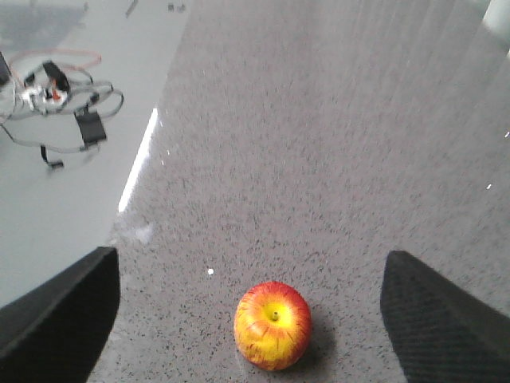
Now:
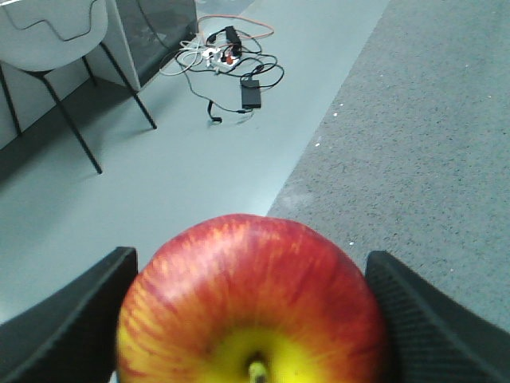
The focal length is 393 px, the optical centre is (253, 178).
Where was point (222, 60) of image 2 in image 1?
[48, 99]
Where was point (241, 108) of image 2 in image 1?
[83, 145]
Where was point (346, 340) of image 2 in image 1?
moved
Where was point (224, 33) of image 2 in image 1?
[43, 70]
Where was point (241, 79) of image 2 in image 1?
[75, 115]
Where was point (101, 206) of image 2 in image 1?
out of view
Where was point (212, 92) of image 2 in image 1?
[44, 137]
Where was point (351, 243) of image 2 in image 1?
[211, 271]
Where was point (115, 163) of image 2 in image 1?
out of view
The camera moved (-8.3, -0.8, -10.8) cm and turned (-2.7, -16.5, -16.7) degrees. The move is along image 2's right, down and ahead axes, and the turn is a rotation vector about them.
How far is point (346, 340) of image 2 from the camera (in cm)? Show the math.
Same point in image 1: it moved, so can't triangulate
Estimated depth ≈ 8.9 cm
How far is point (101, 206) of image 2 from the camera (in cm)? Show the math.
Same point in image 1: out of view, so can't triangulate
Estimated depth ≈ 167.6 cm
